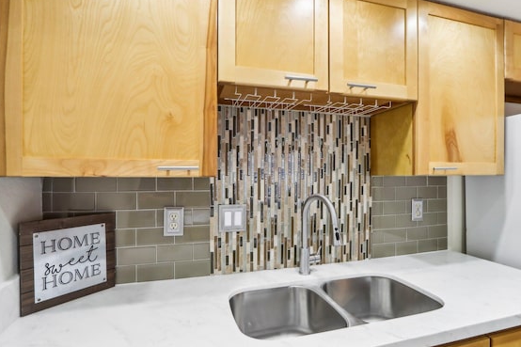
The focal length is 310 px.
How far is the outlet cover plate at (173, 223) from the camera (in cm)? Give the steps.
Endpoints: (173, 207), (173, 236)
Real size ≈ 12.2 cm
Size in the image = 236 − 207 = 29 px
Distance from the camera = focal length × real size / size in the image = 310 × 12.2 / 29 = 130.4 cm
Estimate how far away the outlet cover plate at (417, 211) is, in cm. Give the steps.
Endpoints: (417, 198), (417, 221)
Real size ≈ 12.4 cm
Size in the image = 221 − 198 = 23 px
Distance from the camera = focal length × real size / size in the image = 310 × 12.4 / 23 = 167.1 cm
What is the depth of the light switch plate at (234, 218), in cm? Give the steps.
Endpoints: (218, 218), (246, 218)
Real size ≈ 12.2 cm
Size in the image = 246 − 218 = 28 px
Distance from the camera = focal length × real size / size in the image = 310 × 12.2 / 28 = 135.1 cm
